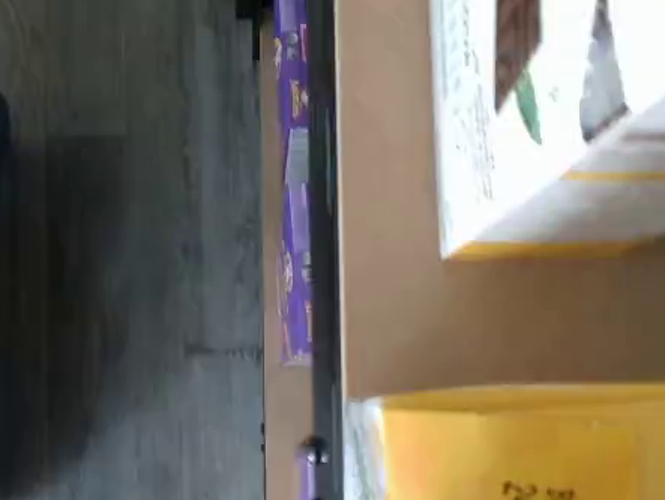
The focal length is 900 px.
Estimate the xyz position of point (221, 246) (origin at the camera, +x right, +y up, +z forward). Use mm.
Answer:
(-122, 3, 991)

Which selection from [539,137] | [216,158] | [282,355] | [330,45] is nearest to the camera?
[539,137]

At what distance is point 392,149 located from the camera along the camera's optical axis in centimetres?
27.0

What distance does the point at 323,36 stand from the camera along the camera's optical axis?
30.0 centimetres

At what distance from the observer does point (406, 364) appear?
25.9cm

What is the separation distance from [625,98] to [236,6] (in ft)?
3.049

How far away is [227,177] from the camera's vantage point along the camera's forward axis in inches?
39.62

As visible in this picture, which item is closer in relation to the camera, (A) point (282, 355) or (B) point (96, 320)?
(A) point (282, 355)

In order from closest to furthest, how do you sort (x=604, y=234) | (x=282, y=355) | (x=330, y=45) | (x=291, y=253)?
(x=604, y=234) → (x=330, y=45) → (x=291, y=253) → (x=282, y=355)

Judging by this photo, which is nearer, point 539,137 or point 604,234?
point 539,137

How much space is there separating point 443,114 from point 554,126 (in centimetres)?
9.0

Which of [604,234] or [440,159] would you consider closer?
[604,234]

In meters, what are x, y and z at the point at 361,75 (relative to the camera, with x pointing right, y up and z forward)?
(0.008, 0.052, 0.274)

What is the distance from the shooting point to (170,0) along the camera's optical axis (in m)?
1.037

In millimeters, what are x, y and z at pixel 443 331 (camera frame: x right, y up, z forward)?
(32, -23, 261)

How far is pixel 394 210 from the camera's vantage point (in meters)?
0.267

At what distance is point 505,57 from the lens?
194mm

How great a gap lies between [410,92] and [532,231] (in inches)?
2.73

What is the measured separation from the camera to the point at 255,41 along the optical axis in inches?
40.15

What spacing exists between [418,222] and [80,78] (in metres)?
0.822

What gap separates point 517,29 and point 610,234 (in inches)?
2.79

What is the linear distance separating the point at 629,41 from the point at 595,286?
141mm

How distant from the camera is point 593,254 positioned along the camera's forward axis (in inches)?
10.37
